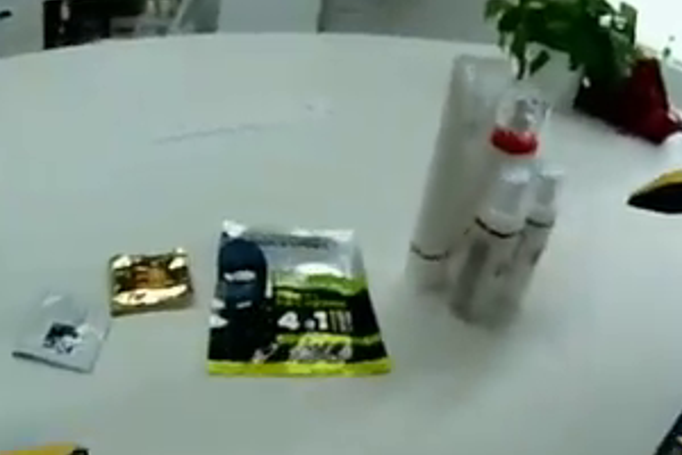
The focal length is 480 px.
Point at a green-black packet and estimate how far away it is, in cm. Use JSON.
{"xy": [296, 303], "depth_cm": 34.4}
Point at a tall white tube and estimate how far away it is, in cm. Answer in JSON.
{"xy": [451, 171], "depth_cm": 33.3}
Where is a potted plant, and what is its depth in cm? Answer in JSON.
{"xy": [580, 28], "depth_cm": 91.0}
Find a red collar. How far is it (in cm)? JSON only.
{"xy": [512, 142], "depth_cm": 34.9}
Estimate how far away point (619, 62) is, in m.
0.915
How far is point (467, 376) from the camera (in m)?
0.317
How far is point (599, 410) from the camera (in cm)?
30.4
